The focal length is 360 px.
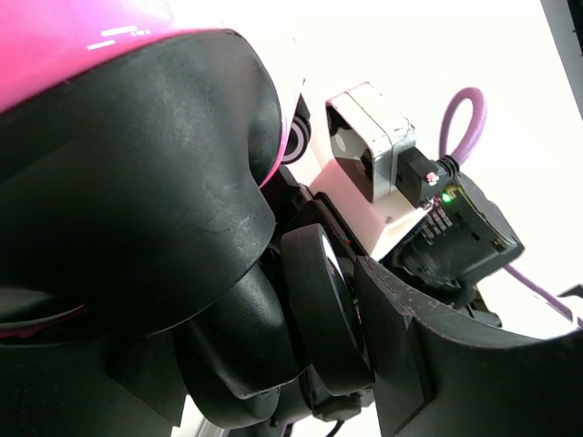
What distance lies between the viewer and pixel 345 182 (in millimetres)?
189

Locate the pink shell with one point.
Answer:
[55, 37]

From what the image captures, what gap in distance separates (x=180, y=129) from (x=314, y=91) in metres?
0.567

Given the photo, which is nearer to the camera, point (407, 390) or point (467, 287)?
point (407, 390)

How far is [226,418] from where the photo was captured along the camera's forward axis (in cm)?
11.8

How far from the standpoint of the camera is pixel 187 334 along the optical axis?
0.331ft

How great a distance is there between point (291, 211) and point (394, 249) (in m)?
0.077

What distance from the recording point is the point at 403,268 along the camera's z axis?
0.237 m

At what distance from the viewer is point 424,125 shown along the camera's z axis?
0.580 m

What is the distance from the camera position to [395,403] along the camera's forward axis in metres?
0.091

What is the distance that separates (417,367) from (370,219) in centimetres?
10.9

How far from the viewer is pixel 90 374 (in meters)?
0.064

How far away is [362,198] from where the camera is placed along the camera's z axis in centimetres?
18.2

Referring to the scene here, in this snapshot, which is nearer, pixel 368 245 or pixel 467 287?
pixel 368 245

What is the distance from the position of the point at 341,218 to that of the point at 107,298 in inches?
5.05

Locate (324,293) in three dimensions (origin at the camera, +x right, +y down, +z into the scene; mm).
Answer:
(9, 22, 110)

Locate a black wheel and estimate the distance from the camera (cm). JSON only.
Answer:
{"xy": [319, 310], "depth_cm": 10.8}

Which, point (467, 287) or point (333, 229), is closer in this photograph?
point (333, 229)

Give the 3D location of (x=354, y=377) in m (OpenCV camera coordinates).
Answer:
(0.019, 0.049, 0.112)
